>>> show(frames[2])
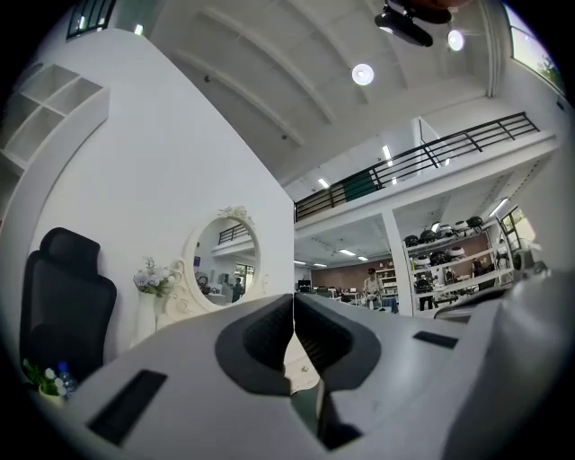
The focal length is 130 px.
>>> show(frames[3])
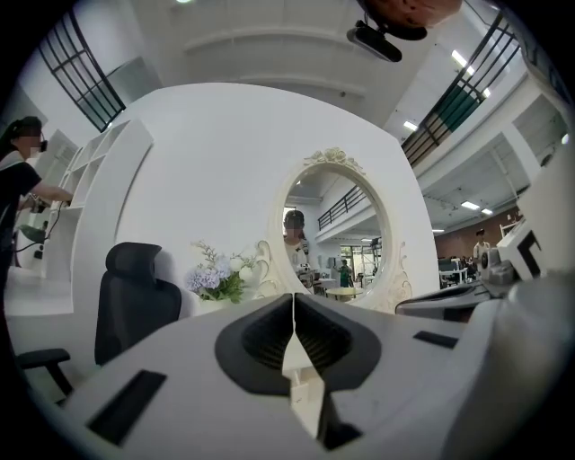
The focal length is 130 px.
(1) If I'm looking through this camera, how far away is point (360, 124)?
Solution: The depth is 0.77 meters.
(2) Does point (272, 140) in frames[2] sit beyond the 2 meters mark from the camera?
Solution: yep
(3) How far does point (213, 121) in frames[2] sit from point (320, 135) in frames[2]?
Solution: Around 3.96 meters.
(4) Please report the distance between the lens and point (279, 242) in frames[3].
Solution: About 0.43 meters from the camera.
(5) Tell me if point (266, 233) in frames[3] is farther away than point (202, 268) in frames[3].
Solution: yep
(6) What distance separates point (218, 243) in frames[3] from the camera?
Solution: It's 0.45 meters away.
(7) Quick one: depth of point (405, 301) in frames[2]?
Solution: Roughly 1.66 meters.
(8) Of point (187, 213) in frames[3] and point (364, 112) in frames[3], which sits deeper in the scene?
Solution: Farther: point (364, 112) in frames[3]
